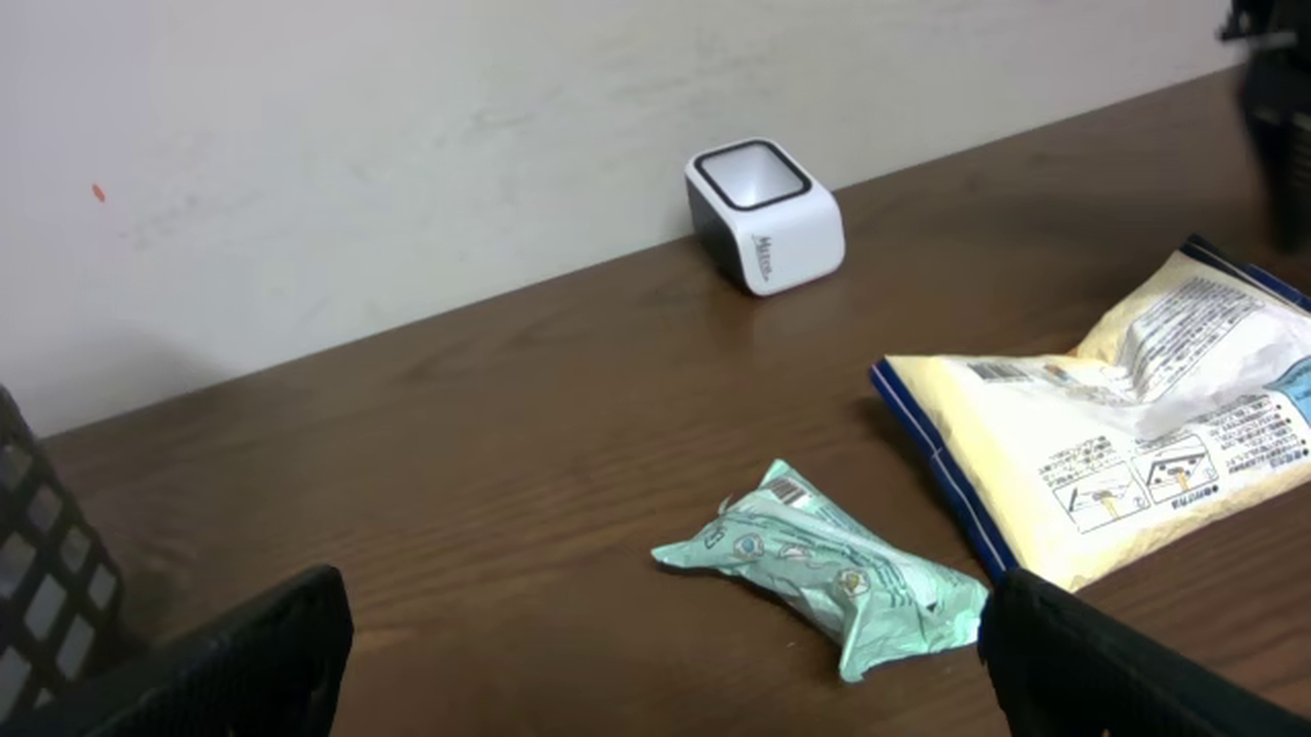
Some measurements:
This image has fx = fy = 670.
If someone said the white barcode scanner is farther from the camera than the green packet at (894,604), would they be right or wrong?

Right

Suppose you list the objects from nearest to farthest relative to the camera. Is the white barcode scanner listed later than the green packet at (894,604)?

Yes

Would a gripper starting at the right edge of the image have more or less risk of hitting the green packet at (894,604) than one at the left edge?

More

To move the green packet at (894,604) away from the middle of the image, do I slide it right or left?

Right

